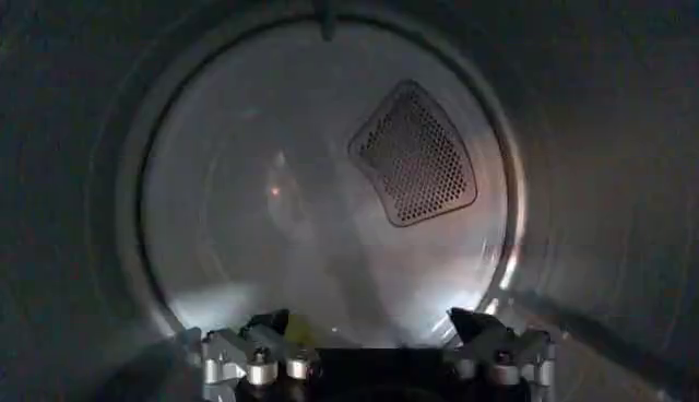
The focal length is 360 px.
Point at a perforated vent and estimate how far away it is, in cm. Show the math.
Position in the image: (414, 153)
Edge pixels: (380, 105), (445, 212)
Apparent size = √((445 - 380)² + (212 - 105)²) = 125 px
Actual size ≈ 22.1 cm
Distance from the camera = focal length × actual size / apparent size = 360 × 22.1 / 125 = 63.6 cm
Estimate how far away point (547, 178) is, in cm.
57.7
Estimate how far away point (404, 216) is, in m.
0.647
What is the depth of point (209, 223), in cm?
60.6
